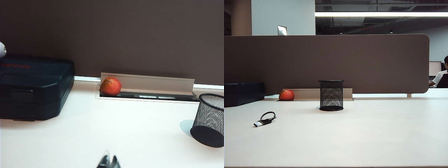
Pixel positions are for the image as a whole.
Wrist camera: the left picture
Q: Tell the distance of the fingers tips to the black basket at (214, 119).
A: Around 35.3 cm.
